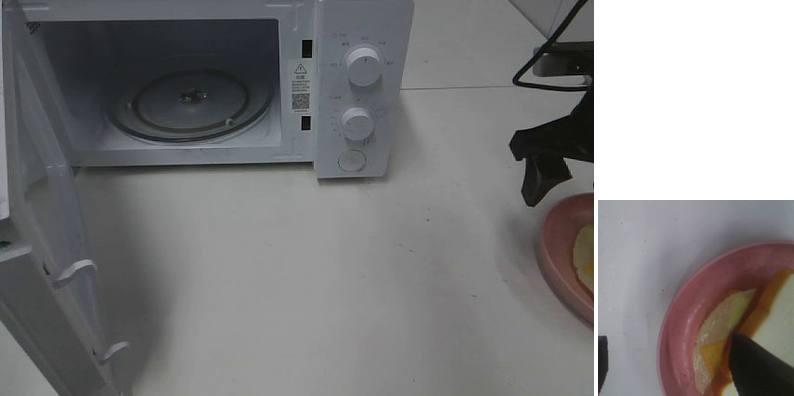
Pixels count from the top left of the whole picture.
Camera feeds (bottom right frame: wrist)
Operator check: the sandwich located at (784, 307) left or right of TCP?
Options: right | left
Answer: right
how far is the sandwich located at (784, 307) in front of gripper along the direction its pointing
Options: 199 millimeters | 49 millimeters | 125 millimeters | 78 millimeters
Answer: 49 millimeters
Please tell me how far I should go up or down in the gripper's own frame to center on the sandwich located at (784, 307). Use millimeters.
Answer: 4 millimeters up
